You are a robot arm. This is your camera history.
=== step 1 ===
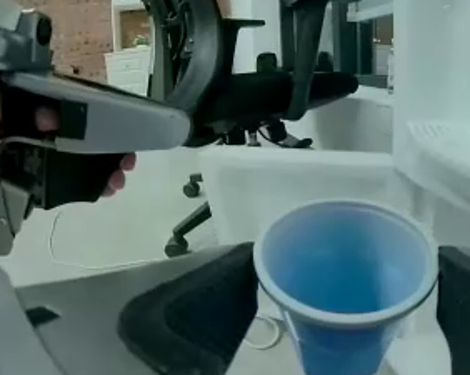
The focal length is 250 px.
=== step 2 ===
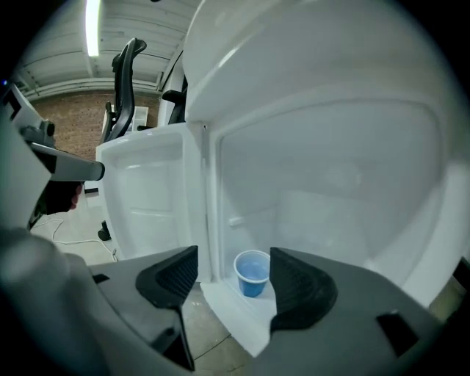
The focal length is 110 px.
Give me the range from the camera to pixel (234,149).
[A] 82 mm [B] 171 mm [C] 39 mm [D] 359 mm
B
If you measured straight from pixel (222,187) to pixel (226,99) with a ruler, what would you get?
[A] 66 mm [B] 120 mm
B
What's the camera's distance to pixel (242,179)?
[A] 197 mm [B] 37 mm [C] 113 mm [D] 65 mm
A
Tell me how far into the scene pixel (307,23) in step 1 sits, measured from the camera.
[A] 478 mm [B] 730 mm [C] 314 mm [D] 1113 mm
A
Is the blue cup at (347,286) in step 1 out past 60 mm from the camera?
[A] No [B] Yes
B
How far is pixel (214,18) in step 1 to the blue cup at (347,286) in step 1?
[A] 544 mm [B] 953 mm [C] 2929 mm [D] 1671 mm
A
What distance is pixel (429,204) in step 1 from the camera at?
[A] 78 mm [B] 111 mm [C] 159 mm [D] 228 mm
D
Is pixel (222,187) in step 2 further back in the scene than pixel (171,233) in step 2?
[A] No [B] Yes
A
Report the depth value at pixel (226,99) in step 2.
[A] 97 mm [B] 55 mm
A
